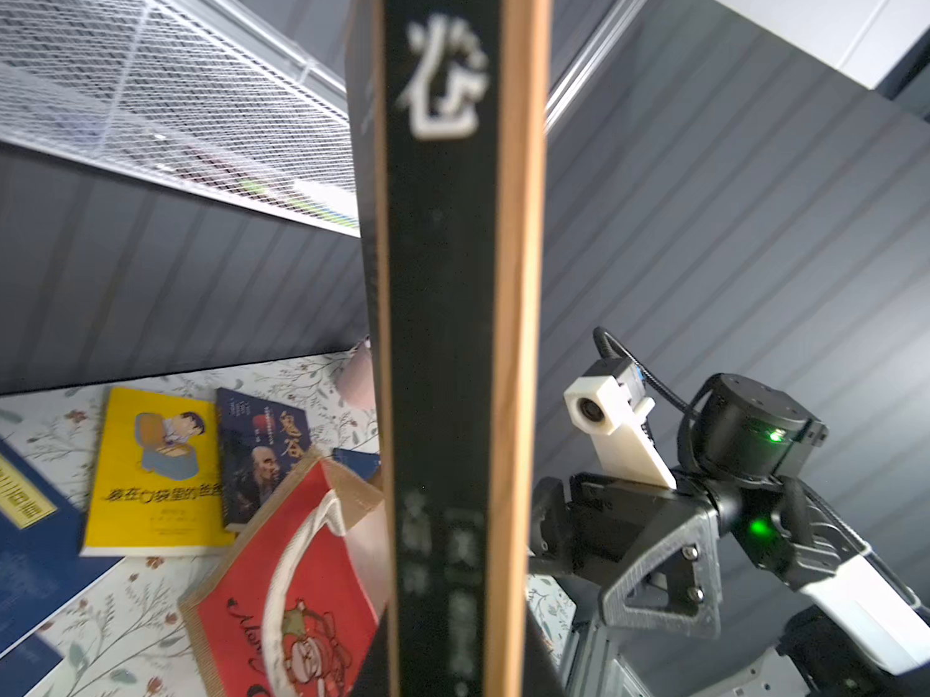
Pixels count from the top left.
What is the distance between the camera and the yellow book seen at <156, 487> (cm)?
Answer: Its depth is about 48.4 centimeters.
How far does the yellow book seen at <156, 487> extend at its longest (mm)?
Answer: Maybe 205 millimeters.
